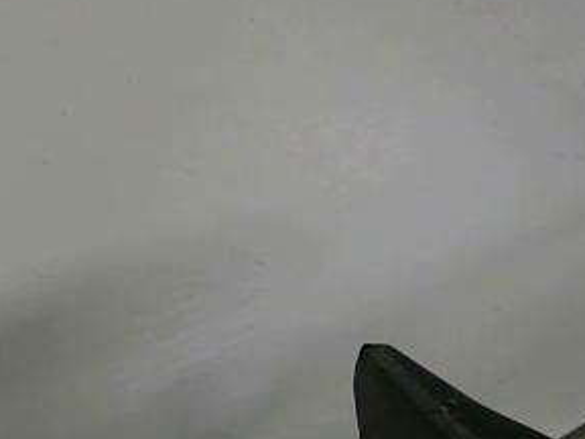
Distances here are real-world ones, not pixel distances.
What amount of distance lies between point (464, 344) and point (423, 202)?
0.057 meters

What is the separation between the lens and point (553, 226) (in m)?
0.350

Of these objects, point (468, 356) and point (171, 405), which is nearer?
point (171, 405)

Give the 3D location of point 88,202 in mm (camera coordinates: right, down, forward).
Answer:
(-64, -5, 244)

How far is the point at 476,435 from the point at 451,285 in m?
0.222

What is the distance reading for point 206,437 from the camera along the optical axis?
10.01 inches

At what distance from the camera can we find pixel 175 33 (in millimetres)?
269

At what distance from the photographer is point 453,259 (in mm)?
319

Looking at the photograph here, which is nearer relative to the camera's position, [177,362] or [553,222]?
[177,362]

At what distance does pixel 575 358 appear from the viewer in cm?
34.7

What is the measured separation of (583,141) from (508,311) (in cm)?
8.9

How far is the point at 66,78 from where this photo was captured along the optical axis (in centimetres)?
24.6

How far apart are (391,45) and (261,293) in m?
0.112

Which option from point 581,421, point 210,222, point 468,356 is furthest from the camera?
point 581,421

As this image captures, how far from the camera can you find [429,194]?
31.7 centimetres

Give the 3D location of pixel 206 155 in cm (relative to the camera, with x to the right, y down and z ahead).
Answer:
(-2.9, -2.1, 26.8)

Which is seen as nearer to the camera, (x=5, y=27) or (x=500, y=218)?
(x=5, y=27)

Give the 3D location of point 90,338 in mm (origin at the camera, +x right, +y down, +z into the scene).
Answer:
(-62, 36, 239)

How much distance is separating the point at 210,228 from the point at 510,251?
0.441ft

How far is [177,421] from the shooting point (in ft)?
0.820

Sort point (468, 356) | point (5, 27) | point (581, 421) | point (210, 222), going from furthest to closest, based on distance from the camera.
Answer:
1. point (581, 421)
2. point (468, 356)
3. point (210, 222)
4. point (5, 27)

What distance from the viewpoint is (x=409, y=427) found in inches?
4.47

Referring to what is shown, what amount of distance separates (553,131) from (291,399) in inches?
6.70
